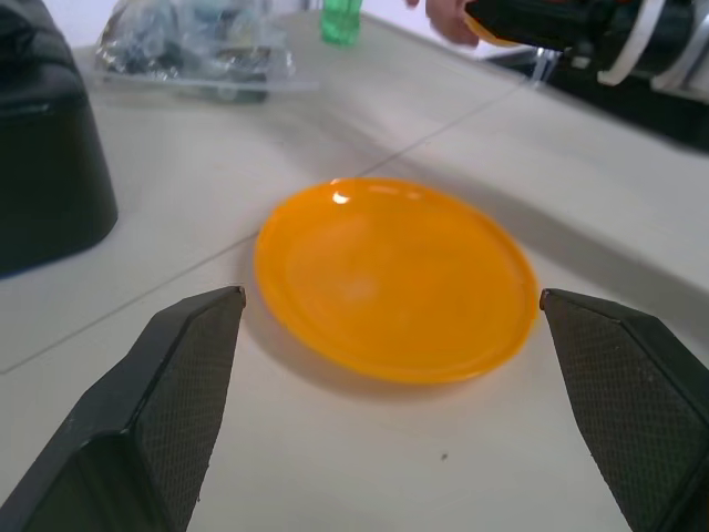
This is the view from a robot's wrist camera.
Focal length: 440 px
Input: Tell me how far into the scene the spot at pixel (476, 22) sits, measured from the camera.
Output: approximately 0.314 m
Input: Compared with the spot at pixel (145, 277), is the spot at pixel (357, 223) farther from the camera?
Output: yes
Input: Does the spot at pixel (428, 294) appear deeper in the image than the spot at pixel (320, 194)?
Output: no
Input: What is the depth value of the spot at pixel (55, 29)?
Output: approximately 0.302 m
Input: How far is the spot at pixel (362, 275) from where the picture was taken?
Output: approximately 0.316 m
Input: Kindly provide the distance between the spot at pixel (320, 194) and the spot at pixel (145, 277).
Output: approximately 0.147 m
